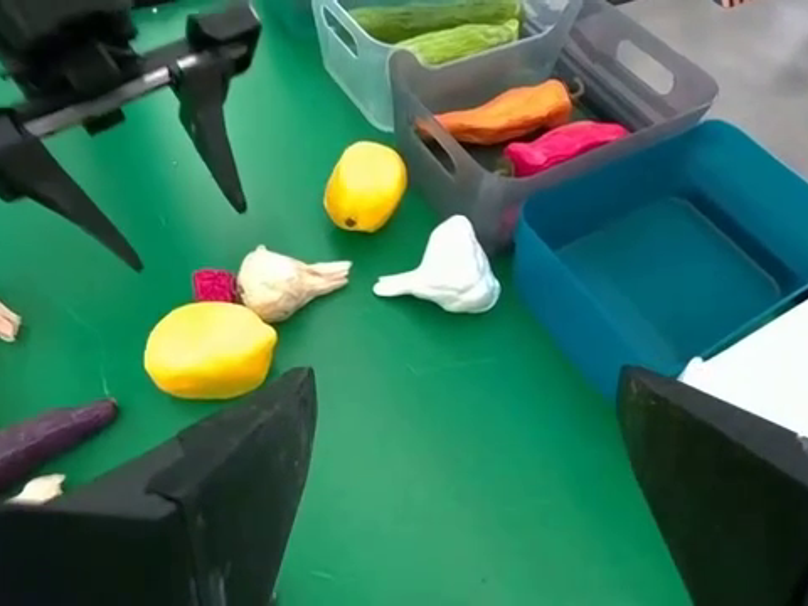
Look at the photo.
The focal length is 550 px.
Q: In the wrist view, how should the gripper be shifted to sit in line with the grey bin at (583, 105), in m?
A: 0.134 m right; 0.049 m up
Q: How far is it, along the gripper's heading, from the fingertips to the grey bin at (583, 105), in m?
A: approximately 0.404 m
